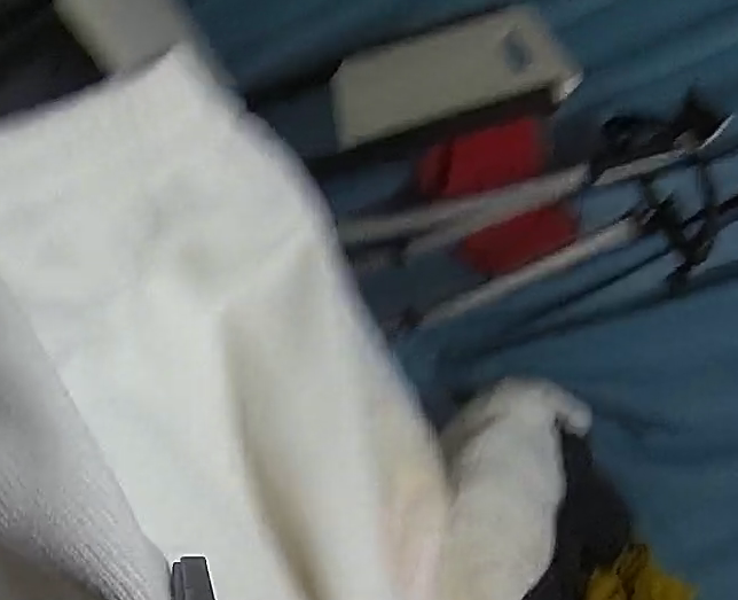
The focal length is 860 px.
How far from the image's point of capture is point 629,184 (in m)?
1.44

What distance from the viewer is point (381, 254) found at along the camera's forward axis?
1.63m

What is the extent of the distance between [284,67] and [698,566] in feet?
4.29

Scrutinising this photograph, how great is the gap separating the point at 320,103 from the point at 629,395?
805mm

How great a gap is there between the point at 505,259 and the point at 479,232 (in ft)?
0.22

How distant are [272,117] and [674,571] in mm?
1213

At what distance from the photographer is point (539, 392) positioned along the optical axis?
5.257 ft

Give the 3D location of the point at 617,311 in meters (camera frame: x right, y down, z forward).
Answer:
(0.480, 0.016, 1.649)

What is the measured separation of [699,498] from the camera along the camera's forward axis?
1681 millimetres

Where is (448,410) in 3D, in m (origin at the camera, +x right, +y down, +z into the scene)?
(0.158, 0.211, 1.713)

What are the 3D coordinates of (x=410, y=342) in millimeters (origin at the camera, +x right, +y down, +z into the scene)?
(81, 80, 1694)

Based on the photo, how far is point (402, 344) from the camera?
5.478 ft

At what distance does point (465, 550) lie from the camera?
119.5 cm

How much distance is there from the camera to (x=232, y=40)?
1.68 meters

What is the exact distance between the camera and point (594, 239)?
1401 mm

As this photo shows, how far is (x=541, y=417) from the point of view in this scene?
5.031 feet

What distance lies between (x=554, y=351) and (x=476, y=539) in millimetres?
572
